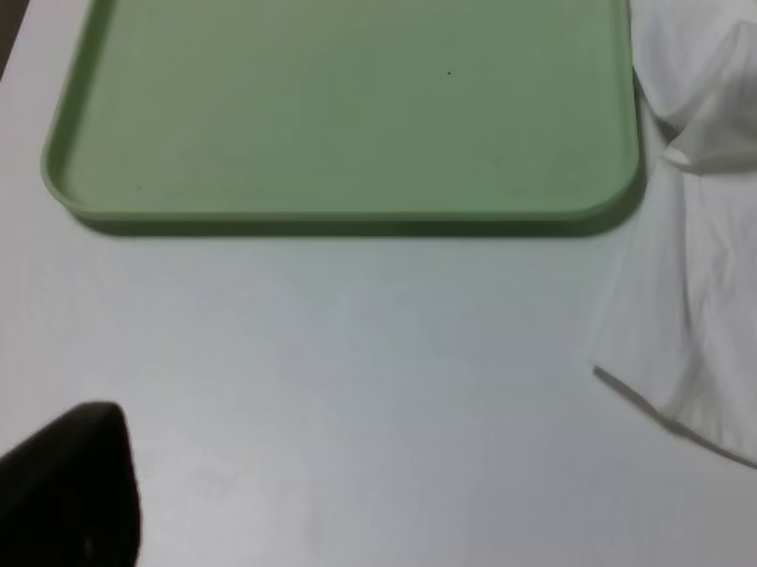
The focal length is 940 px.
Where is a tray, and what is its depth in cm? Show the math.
Position in the image: (350, 38)
Opposite edges: (80, 42), (630, 42)
Span in the image = 630 - 80 = 550 px
Physical span ≈ 26.6 cm
Depth = focal length * physical span / span in the image = 940 * 26.6 / 550 = 45.5 cm
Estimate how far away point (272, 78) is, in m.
0.453
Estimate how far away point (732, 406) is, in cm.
36.3
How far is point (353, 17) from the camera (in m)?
0.471
